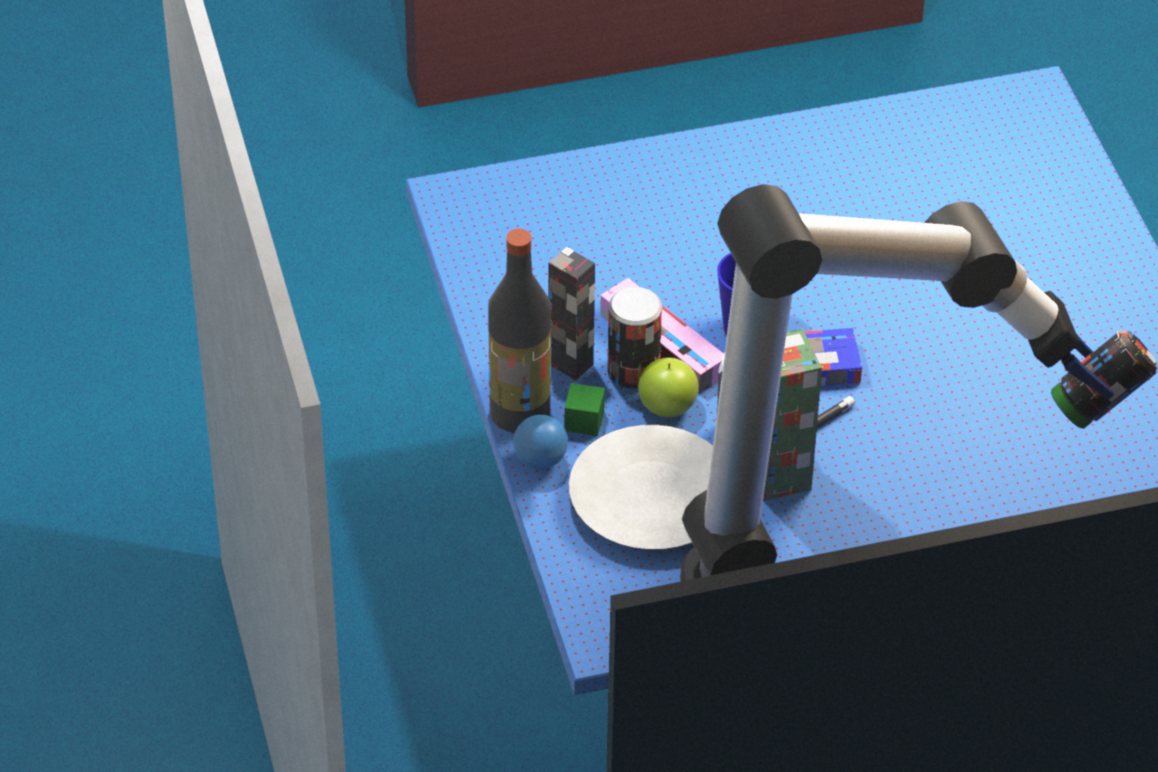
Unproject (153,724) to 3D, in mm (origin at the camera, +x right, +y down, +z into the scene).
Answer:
(-599, 477, 4797)

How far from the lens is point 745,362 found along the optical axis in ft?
12.24

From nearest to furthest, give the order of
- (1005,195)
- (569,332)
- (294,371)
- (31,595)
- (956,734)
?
(294,371) → (956,734) → (569,332) → (1005,195) → (31,595)

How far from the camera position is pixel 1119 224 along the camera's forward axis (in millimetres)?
4482

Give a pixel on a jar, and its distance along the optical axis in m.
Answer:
[1115, 370], 3.980 m

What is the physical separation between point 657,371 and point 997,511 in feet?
1.47

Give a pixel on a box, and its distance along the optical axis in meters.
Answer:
(572, 312), 4.196 meters

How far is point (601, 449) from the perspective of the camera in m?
4.17

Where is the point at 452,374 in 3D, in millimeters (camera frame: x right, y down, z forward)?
(-195, -17, 5271)

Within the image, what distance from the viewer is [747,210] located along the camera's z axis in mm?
3621

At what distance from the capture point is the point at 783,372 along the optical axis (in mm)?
3992

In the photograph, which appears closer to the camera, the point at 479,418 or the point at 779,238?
the point at 779,238

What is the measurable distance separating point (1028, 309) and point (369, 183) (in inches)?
73.65

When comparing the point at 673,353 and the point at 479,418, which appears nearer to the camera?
the point at 673,353

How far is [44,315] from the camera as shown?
5353 millimetres

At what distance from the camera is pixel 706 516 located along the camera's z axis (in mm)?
3939

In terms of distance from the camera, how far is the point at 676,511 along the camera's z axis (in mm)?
4125

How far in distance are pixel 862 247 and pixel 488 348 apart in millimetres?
619

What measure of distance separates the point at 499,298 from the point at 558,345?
0.20 metres
